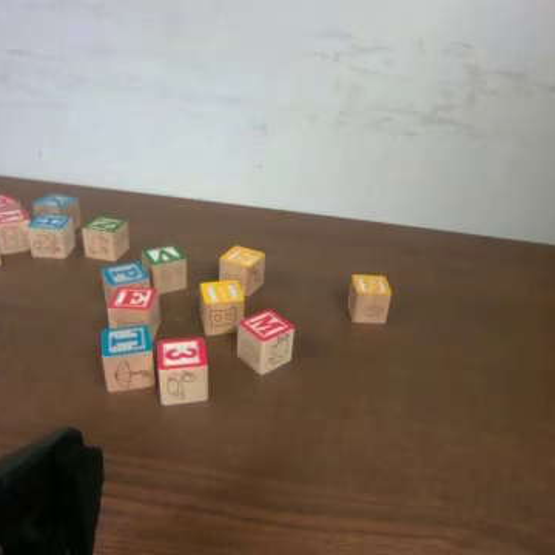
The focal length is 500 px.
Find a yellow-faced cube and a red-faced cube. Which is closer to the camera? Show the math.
Yellow-faced cube: at (241, 262), depth ≈ 43.6 cm
Red-faced cube: at (182, 361), depth ≈ 32.0 cm
Comparison: 32.0 < 43.6
Closer to the camera: red-faced cube
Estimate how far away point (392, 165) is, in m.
0.593
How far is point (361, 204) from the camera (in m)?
0.619
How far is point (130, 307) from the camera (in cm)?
36.3
